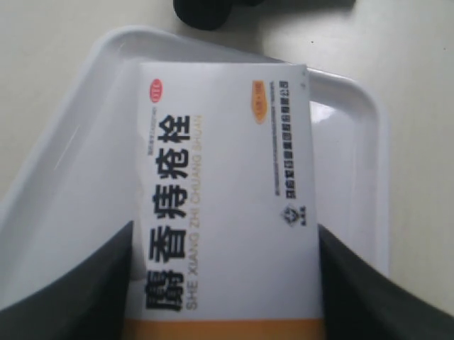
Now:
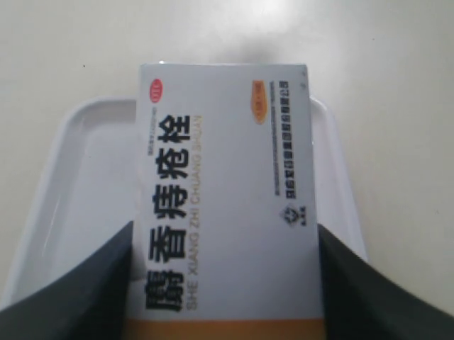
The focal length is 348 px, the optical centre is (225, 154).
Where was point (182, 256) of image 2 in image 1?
moved
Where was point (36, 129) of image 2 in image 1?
[66, 41]
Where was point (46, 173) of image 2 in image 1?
[69, 92]
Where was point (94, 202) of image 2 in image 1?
[114, 138]
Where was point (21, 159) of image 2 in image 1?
[44, 68]
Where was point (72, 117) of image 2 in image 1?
[109, 39]
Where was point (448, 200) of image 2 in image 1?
out of view
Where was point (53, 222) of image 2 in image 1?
[66, 146]
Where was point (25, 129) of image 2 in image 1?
[54, 37]
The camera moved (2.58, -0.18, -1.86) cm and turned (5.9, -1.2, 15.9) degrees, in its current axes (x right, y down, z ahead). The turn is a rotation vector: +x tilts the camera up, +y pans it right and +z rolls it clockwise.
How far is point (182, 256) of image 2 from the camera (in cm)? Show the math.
Match in image 1: it moved, so can't triangulate
Depth ≈ 9.2 cm
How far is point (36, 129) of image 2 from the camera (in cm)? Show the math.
Match in image 1: (66, 41)
Lens distortion: small
Corrected for the turn = (66, 41) rotated by (-5.9, 1.2, -15.9) degrees = (59, 125)
Parallax in x = 59 - 36 = 23 px
Pixels from centre = 59 - 225 = -166 px
Depth = (focal length · move right - pixels from centre · move ahead) / parallax = (348 · 2.58 - (-166) · (-1.86)) / 23 = (897.84 - 308.76) / 23 = 589.08 / 23 = 25.6 cm
